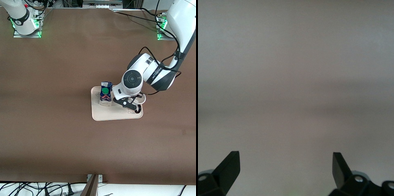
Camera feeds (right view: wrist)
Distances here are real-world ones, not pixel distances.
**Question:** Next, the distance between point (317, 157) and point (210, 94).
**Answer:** ~45.8 cm

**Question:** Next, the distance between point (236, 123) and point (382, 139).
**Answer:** ~56.0 cm

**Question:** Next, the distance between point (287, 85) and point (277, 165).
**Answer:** ~32.6 cm

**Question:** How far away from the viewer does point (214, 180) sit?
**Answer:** ~10.8 cm

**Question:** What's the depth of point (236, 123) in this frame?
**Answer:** ~57.7 cm

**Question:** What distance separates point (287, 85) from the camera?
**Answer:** ~54.4 cm

